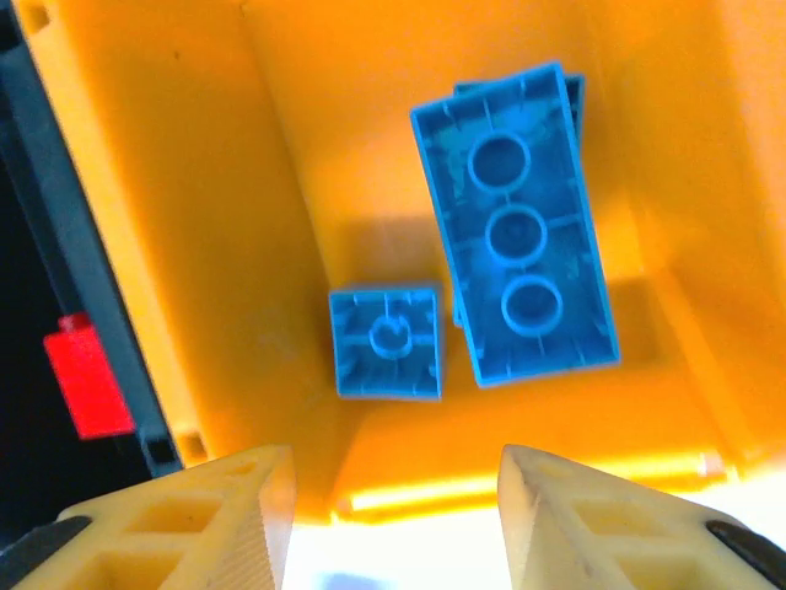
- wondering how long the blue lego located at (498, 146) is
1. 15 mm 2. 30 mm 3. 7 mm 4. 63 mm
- 4
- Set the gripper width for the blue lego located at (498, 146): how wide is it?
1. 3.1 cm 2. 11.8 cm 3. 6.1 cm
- 1
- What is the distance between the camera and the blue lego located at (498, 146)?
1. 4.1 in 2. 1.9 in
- 1
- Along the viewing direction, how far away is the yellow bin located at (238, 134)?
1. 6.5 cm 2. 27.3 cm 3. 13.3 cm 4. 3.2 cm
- 3
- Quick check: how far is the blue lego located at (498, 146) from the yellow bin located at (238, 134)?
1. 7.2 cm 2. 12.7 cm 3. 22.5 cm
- 1
